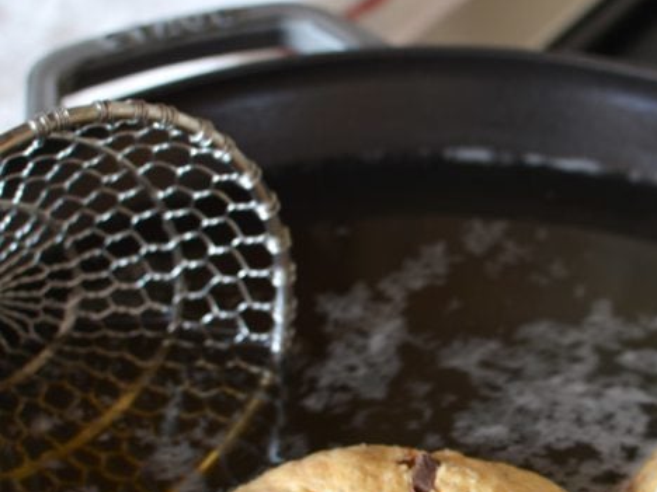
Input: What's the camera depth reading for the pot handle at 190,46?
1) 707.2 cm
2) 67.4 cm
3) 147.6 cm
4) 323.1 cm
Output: 2
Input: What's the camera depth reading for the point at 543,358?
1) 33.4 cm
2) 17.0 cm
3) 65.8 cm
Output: 3
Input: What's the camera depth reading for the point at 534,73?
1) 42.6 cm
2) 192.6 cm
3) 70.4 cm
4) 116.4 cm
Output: 3
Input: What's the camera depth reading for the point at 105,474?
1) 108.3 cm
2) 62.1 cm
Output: 2
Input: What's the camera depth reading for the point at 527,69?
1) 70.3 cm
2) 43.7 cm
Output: 1
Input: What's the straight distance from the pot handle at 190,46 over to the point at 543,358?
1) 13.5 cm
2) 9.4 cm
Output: 1
